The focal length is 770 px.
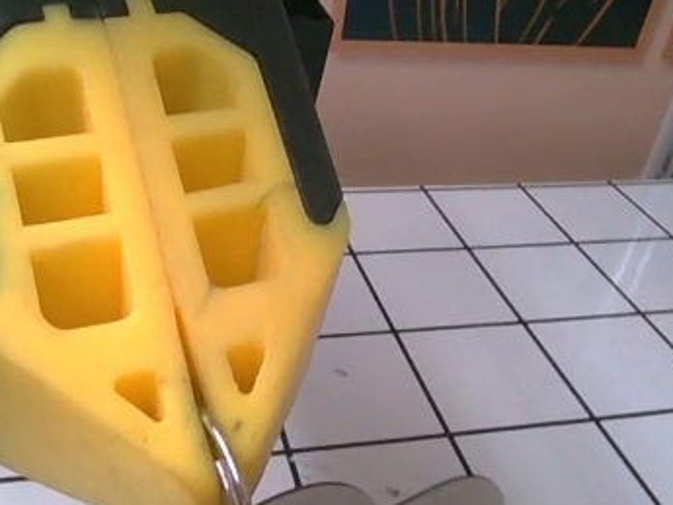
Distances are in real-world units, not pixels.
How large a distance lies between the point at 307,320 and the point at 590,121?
0.81 meters

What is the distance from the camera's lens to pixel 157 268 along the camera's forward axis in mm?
89

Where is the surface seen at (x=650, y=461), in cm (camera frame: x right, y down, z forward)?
(18.8, 12.6, 47.1)

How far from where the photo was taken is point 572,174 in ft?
2.86

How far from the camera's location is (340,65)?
0.73m

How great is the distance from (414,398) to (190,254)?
41.2 cm

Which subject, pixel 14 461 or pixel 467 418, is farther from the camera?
pixel 467 418

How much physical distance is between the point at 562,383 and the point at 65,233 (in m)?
0.48

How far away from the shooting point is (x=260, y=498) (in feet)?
1.32

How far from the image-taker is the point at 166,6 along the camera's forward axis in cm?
10.5

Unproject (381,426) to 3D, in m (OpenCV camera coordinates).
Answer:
(0.027, 0.105, 0.463)

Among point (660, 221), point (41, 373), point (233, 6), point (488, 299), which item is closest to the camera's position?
point (41, 373)

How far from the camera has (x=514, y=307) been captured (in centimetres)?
58.9

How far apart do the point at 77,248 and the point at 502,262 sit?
578 millimetres

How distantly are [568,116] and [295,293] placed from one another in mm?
788

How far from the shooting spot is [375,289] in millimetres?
584

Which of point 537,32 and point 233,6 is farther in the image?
point 537,32

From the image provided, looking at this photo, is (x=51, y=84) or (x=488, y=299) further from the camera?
(x=488, y=299)

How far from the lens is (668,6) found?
79.9cm

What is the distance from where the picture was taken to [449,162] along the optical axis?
31.99 inches

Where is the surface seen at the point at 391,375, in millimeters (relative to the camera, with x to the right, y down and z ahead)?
(35, 81, 503)

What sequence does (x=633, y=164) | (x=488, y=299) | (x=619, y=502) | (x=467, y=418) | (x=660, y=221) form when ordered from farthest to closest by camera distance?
(x=633, y=164) → (x=660, y=221) → (x=488, y=299) → (x=467, y=418) → (x=619, y=502)
